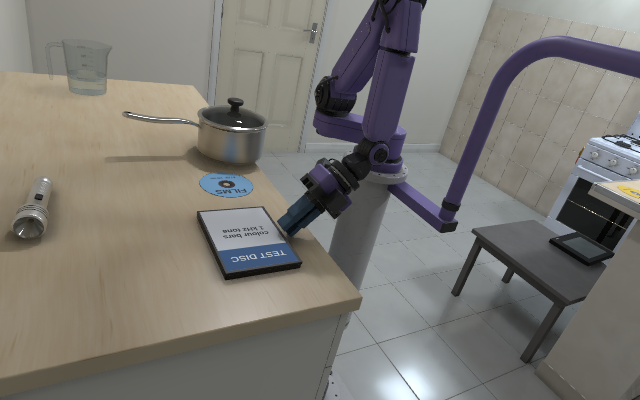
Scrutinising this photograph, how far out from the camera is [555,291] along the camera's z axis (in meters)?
1.721

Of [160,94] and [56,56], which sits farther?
[56,56]

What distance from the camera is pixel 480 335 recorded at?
2002 millimetres

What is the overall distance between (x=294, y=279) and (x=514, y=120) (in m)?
3.606

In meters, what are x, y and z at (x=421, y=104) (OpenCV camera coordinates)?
(1.010, -0.950, 4.037)

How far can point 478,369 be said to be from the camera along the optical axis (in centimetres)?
180.4

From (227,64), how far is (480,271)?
7.359ft

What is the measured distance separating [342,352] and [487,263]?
1.351 metres

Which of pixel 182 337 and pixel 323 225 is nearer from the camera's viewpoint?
pixel 182 337

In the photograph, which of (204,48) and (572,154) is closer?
(204,48)

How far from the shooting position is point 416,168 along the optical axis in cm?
390.2

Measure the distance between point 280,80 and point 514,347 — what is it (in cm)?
242.9

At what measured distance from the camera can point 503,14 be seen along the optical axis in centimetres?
370.8

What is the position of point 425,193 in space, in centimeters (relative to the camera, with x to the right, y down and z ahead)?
(88.8, -5.5, 341.4)

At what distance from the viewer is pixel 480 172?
13.219ft

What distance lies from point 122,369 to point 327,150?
3.326 meters

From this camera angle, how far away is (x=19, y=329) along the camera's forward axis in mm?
491

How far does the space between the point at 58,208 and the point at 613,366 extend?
6.269 ft

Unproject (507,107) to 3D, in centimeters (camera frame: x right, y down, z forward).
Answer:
(172.5, -85.1, 373.2)

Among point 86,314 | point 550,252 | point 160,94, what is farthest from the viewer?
point 550,252

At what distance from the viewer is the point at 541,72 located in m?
3.439

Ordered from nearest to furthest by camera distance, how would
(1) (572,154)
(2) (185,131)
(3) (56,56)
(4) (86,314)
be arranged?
1. (4) (86,314)
2. (2) (185,131)
3. (3) (56,56)
4. (1) (572,154)

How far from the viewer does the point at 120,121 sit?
3.655 ft
